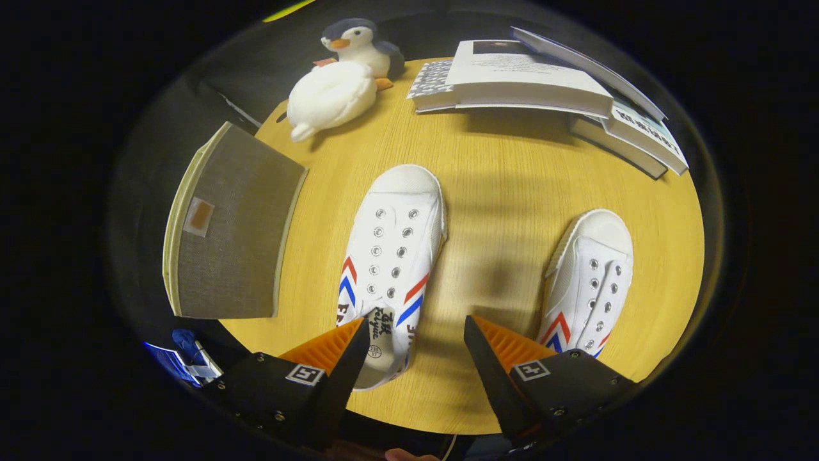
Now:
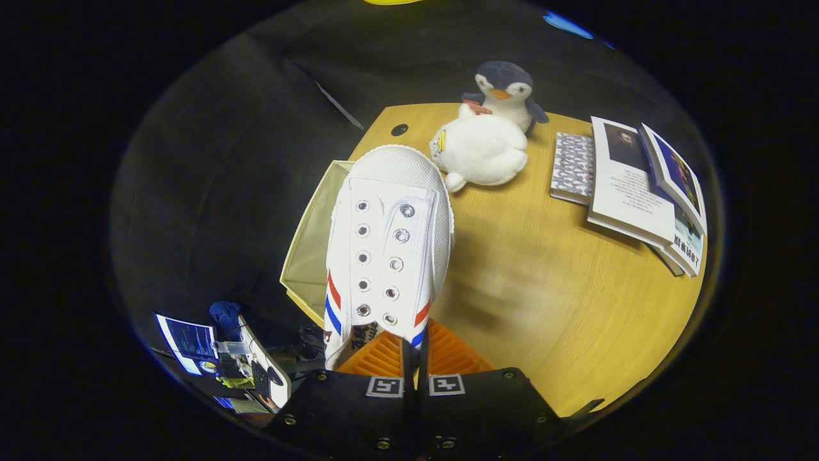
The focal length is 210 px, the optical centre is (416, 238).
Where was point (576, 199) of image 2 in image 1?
[446, 104]
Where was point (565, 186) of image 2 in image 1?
[424, 92]
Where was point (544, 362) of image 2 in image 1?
hidden
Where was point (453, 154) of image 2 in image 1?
[296, 106]
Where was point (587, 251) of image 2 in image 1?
[484, 156]
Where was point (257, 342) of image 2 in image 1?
[214, 363]
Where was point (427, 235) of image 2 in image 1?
moved
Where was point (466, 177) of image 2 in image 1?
[311, 122]
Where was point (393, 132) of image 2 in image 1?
[277, 120]
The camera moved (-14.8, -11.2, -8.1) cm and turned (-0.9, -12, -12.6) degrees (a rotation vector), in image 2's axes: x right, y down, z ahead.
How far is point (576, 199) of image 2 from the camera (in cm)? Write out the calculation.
Same point in image 1: (446, 104)
Lens distortion: too large to triangulate
Depth ≈ 28.0 cm
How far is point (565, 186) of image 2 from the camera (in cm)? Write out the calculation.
Same point in image 1: (424, 92)
Lens distortion: too large to triangulate
Depth ≈ 27.6 cm
